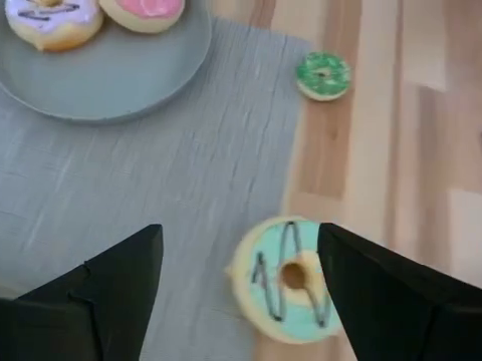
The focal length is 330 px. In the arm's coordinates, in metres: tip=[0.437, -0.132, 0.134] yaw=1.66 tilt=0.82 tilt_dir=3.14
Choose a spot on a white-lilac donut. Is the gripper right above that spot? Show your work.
White-lilac donut: at (55, 24)
Going straight down, the gripper lands at: (210, 295)
Offset right in the picture ≈ -0.132 m
Offset up in the picture ≈ 0.206 m
Picture right, in the arm's axes = (cos(yaw), sin(yaw)) = (cos(1.66), sin(1.66)) = (-0.089, 0.996)
Picture up, in the arm's axes = (-sin(yaw), cos(yaw)) = (-0.996, -0.089)
Move = offset right × picture right + offset up × picture up = -0.132 × (-0.089, 0.996) + 0.206 × (-0.996, -0.089) = (-0.193, -0.150) m
New position = tip + move = (0.437, -0.132) + (-0.193, -0.150) = (0.244, -0.282) m
Distance to move = √((-0.193)² + (-0.150)²) = 0.244 m
Lined up (within 0.02 m)? 0.244 ≥ 0.02, so no
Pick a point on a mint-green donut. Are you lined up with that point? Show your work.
Mint-green donut: at (323, 75)
Going straight down, the gripper lands at: (210, 295)
Offset right in the picture ≈ 0.095 m
Offset up in the picture ≈ 0.177 m
Picture right, in the arm's axes = (cos(yaw), sin(yaw)) = (cos(1.66), sin(1.66)) = (-0.089, 0.996)
Picture up, in the arm's axes = (-sin(yaw), cos(yaw)) = (-0.996, -0.089)
Move = offset right × picture right + offset up × picture up = 0.095 × (-0.089, 0.996) + 0.177 × (-0.996, -0.089) = (-0.185, 0.079) m
New position = tip + move = (0.437, -0.132) + (-0.185, 0.079) = (0.252, -0.053) m
Distance to move = √((-0.185)² + 0.079²) = 0.201 m
Lined up (within 0.02 m)? 0.201 ≥ 0.02, so no
